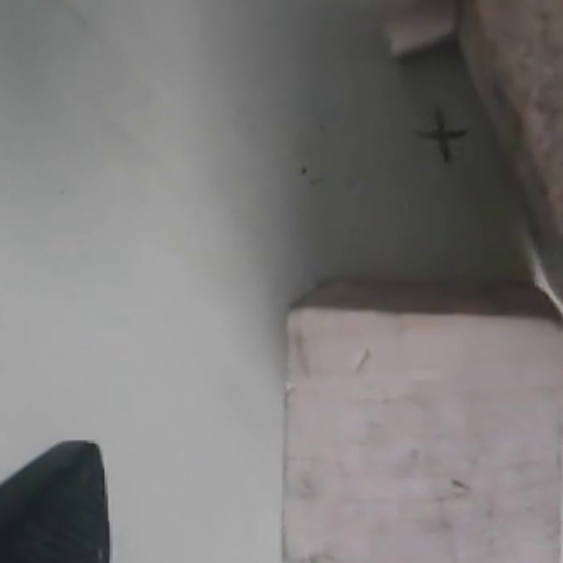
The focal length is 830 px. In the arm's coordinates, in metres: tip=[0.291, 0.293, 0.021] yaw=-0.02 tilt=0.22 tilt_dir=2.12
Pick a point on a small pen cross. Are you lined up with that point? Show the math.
Small pen cross: pixel (440, 132)
Going straight down, the gripper lands at: (382, 505)
Gap right in the image ≈ 0.005 m
Gap up in the image ≈ 0.054 m
Image right, in the arm's axes = (cos(yaw), sin(yaw)) = (cos(-0.02), sin(-0.02)) = (1.000, -0.020)
Image up, in the arm's axes = (-sin(yaw), cos(yaw)) = (0.020, 1.000)
Move = gap right × image right + gap up × image up = 0.005 × (1.000, -0.020) + 0.054 × (0.020, 1.000) = (0.006, 0.054) m
Goal = tip + move = (0.291, 0.293) + (0.006, 0.054) = (0.297, 0.347) m
Length of the move = √(0.006² + 0.054²) = 0.054 m
Lined up (within 0.02 m)? 0.054 ≥ 0.02, so no
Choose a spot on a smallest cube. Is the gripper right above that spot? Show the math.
Smallest cube: pixel (425, 430)
Going straight down, the gripper lands at: (382, 505)
Gap right in the image ≈ 0.006 m
Gap up in the image ≈ 0.011 m
Image right, in the arm's axes = (cos(yaw), sin(yaw)) = (cos(-0.02), sin(-0.02)) = (1.000, -0.020)
Image up, in the arm's axes = (-sin(yaw), cos(yaw)) = (0.020, 1.000)
Move = gap right × image right + gap up × image up = 0.006 × (1.000, -0.020) + 0.011 × (0.020, 1.000) = (0.006, 0.011) m
Goal = tip + move = (0.291, 0.293) + (0.006, 0.011) = (0.297, 0.304) m
Length of the move = √(0.006² + 0.011²) = 0.013 m
Lined up (within 0.02 m)? 0.013 < 0.02, so yes
